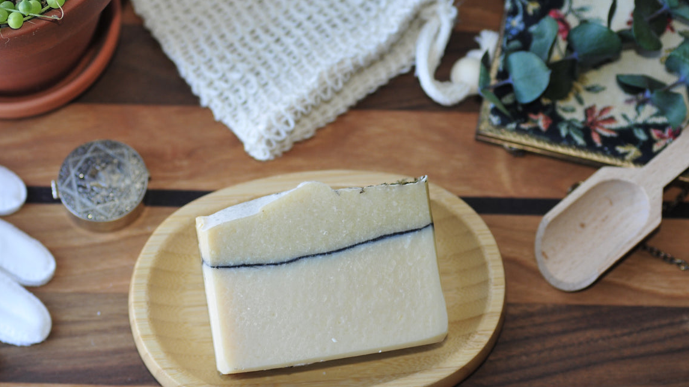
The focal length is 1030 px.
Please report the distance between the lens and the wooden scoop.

38 cm.

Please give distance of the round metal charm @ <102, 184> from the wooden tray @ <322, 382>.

11 cm.

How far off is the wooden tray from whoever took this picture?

36 cm.

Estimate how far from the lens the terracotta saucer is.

38 cm.

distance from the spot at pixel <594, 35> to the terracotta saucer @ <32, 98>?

21 cm.

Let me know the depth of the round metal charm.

38 cm.

